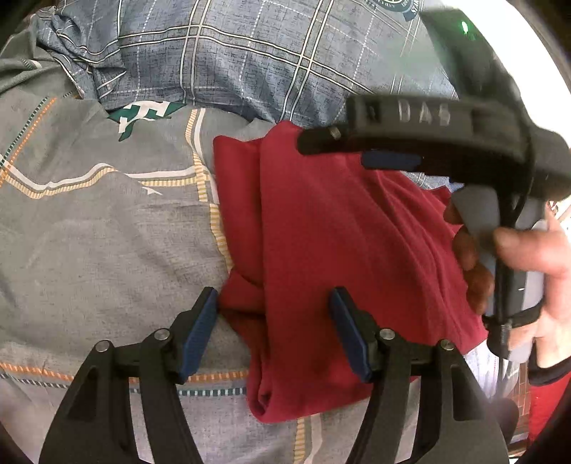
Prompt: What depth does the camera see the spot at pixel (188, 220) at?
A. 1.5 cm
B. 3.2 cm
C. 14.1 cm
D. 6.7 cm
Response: C

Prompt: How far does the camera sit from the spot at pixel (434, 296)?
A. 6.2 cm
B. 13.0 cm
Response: B

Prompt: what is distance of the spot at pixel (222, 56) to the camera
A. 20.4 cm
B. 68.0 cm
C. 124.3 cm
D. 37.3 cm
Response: A

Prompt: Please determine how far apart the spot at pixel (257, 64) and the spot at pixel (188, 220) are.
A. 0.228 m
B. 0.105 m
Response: A

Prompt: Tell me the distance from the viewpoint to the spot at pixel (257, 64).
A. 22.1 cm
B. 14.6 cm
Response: A

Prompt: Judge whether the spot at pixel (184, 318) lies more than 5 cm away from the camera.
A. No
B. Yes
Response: B

